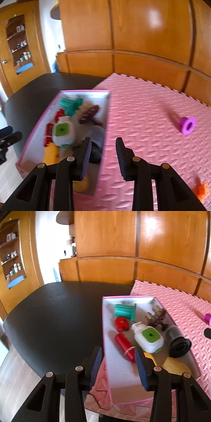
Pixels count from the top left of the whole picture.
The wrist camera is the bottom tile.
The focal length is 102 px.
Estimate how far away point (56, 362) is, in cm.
21.9
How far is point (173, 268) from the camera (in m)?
0.431
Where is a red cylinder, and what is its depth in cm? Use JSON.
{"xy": [124, 344], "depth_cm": 20.5}
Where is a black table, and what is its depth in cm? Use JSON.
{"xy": [52, 314], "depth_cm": 37.0}
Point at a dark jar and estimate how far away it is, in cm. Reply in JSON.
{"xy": [178, 340], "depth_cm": 18.3}
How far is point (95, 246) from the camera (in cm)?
46.2
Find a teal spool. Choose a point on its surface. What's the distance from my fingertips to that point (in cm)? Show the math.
Where the fingertips would meet: at (117, 348), depth ≈ 13.1 cm
Teal spool: at (125, 310), depth ≈ 27.0 cm
Forward = object depth - fingertip depth = 27.0 - 13.1 = 13.9 cm
Right of the fingertips ≈ 2.0 cm
Down from the fingertips ≈ -6.7 cm
Distance = sqrt(forward^2 + right^2 + down^2) = sqrt(13.9^2 + 2.0^2 + (-6.7)^2) = 15.6 cm
